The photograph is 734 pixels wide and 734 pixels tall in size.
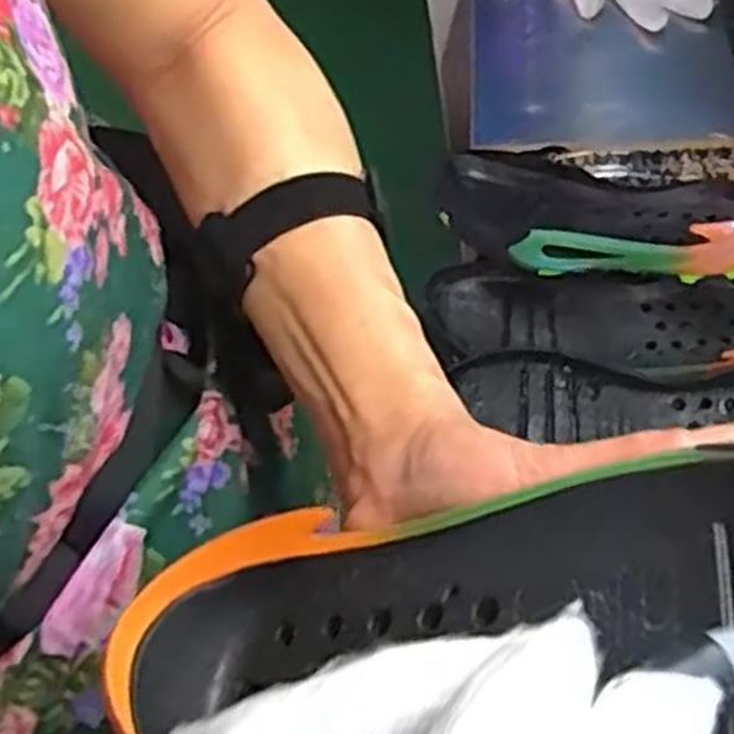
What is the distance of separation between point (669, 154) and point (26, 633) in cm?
59.3

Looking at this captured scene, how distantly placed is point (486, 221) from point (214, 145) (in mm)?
310

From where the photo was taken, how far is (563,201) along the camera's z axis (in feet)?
2.263

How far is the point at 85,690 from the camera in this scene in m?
0.347

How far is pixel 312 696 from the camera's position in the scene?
0.622 ft

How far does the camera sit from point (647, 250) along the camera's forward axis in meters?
0.610

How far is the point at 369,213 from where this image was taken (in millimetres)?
371

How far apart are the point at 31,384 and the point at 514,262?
1.488ft

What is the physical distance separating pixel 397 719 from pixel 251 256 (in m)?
0.221

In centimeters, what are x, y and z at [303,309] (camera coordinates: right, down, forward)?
(-2.1, -2.2, 35.1)

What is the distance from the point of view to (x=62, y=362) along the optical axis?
262mm

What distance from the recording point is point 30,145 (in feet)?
0.776

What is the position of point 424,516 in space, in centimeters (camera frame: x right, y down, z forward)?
(1.9, 4.2, 29.2)

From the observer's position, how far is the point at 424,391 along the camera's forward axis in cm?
32.4

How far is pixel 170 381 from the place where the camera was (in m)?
0.392

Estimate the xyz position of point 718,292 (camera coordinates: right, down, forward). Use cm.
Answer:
(24.6, -5.3, 64.2)
